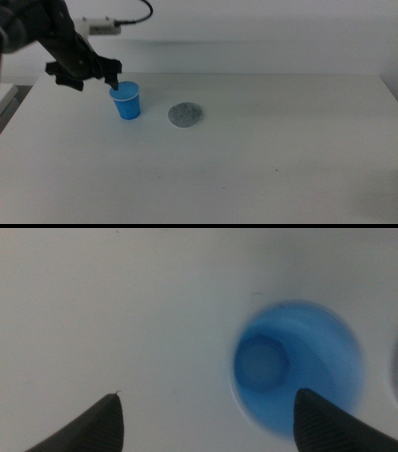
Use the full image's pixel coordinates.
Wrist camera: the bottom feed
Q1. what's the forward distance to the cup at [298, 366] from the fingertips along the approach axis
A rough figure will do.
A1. 4 in.

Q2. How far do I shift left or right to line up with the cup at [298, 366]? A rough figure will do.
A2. 3 in right.

